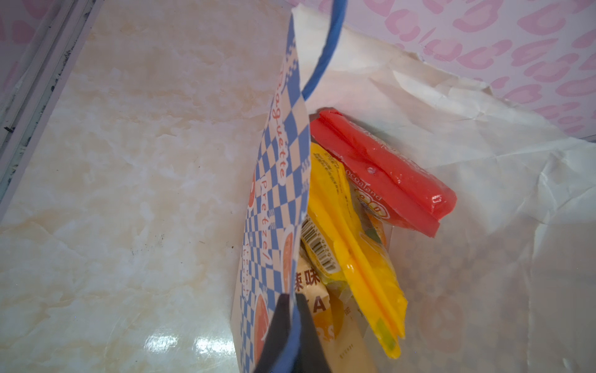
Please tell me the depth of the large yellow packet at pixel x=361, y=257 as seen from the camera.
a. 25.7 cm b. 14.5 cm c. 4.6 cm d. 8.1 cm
b
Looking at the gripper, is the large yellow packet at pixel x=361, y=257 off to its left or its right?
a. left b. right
b
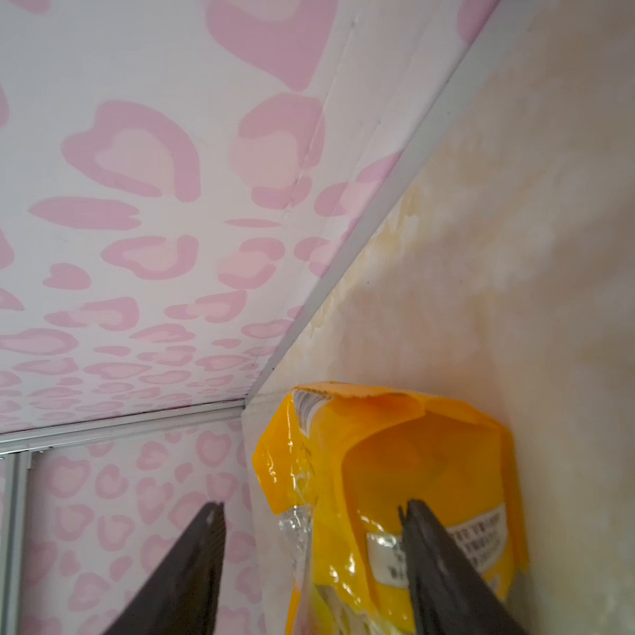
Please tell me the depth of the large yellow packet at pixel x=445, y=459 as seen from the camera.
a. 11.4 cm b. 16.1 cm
a
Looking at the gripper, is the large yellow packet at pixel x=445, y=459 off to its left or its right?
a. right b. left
a
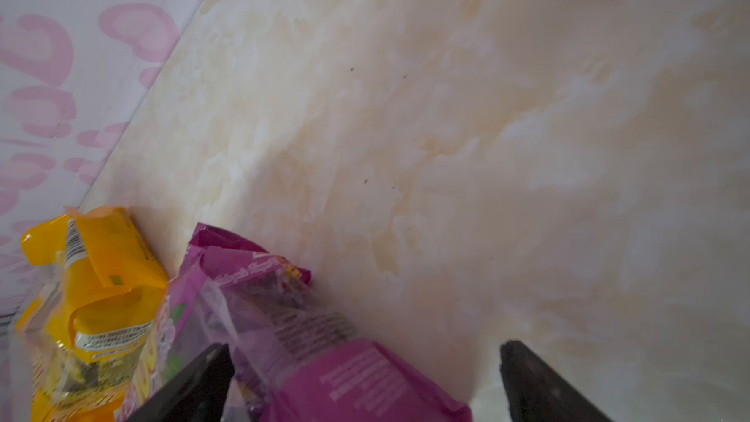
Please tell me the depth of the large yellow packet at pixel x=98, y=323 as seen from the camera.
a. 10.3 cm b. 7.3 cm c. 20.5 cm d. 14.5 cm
c
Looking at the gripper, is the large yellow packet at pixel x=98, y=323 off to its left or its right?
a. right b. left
b
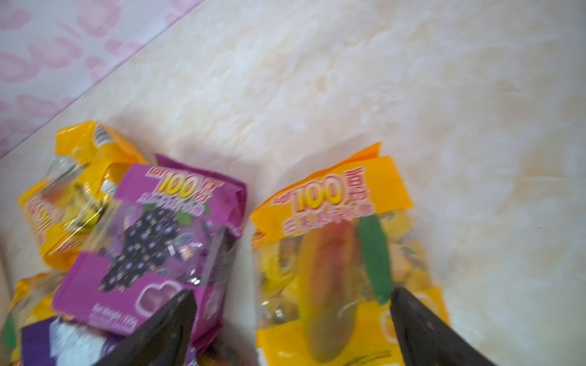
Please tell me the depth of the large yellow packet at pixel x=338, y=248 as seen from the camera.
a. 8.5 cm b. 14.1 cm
b
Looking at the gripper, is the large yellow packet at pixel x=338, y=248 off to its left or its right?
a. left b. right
b
